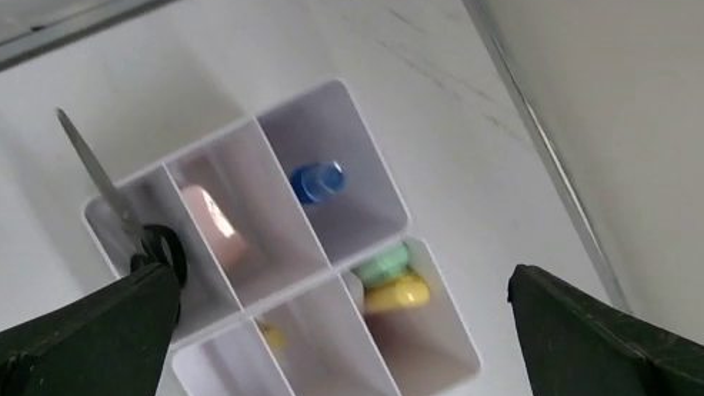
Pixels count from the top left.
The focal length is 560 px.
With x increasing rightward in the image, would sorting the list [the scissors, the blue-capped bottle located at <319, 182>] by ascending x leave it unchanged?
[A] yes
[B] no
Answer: A
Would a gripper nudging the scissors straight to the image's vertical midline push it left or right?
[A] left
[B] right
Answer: B
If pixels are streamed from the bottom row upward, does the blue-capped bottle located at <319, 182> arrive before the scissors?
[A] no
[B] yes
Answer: A
